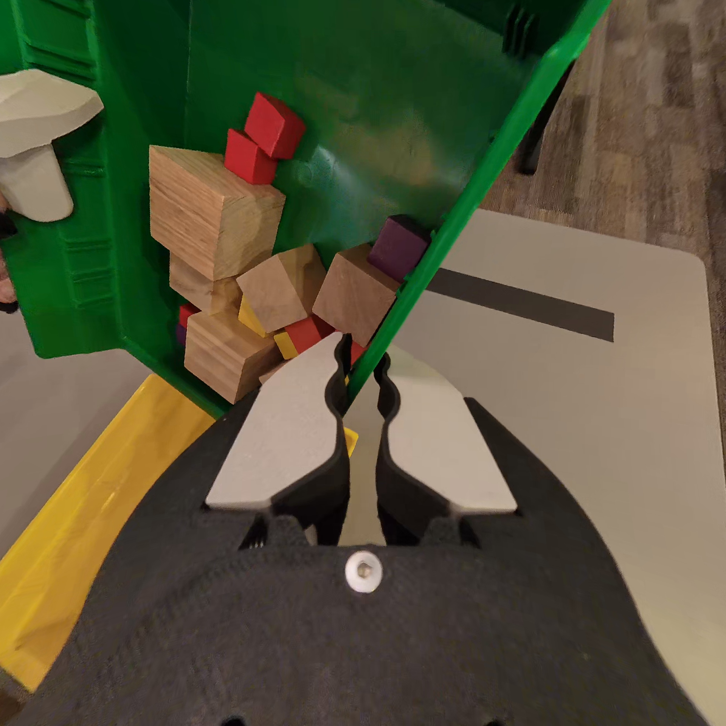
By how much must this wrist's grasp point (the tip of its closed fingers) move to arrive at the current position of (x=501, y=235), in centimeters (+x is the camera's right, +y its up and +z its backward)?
(22.0, 19.5, -34.3)

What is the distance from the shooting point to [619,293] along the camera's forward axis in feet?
1.424

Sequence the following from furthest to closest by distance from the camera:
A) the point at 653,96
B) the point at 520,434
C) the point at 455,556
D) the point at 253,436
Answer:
the point at 653,96 → the point at 520,434 → the point at 253,436 → the point at 455,556

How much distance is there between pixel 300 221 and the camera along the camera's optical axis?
0.184m

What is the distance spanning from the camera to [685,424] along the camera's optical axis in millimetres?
358

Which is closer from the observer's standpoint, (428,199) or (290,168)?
(428,199)

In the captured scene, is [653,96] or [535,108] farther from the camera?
[653,96]

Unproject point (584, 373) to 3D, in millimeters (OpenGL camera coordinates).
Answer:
(283, -13, -389)

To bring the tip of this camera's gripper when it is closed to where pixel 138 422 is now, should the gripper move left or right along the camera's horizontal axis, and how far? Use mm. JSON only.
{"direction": "left", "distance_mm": 226}

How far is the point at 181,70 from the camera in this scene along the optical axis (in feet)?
0.571

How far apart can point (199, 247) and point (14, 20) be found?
10.3 centimetres

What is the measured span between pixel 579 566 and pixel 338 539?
31.7cm

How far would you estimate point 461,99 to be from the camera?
5.26 inches

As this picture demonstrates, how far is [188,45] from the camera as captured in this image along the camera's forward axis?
0.170 m

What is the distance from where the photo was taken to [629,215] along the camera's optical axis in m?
1.397

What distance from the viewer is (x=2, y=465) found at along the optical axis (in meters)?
0.372

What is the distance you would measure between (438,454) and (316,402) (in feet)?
0.121

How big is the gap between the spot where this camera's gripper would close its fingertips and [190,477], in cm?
9.2

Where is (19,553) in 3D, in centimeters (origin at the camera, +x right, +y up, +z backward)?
(-27.6, -15.3, -24.5)

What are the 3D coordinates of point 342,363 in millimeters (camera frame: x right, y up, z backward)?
(-8, 0, -116)

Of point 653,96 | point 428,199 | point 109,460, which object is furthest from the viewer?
point 653,96

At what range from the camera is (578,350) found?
402mm

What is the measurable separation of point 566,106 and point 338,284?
2.436 m

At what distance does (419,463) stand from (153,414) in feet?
1.114

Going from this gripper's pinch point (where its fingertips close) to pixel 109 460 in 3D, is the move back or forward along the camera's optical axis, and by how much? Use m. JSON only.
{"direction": "forward", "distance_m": 0.146}

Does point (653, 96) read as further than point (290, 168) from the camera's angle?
Yes
